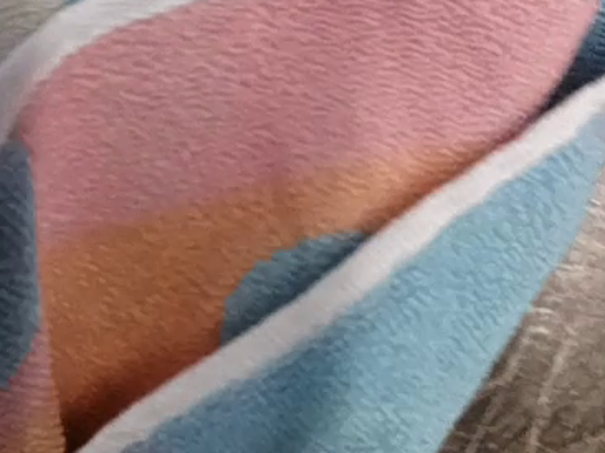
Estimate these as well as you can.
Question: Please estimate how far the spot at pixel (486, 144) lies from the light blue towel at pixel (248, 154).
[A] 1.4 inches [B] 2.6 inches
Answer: A

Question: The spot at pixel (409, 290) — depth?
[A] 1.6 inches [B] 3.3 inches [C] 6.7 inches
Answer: B

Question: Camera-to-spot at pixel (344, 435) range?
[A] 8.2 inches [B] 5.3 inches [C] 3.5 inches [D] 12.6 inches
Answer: C

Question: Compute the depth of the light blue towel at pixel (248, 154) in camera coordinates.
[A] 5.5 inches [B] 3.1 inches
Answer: B

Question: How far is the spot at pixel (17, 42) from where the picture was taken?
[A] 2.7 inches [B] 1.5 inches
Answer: A

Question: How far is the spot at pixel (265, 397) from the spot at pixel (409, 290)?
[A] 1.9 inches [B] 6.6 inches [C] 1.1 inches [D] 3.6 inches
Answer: C

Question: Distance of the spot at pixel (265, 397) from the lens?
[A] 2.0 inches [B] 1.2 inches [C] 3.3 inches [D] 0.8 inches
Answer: C

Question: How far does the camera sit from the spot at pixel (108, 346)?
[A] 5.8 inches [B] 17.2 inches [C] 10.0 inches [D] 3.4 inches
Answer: D

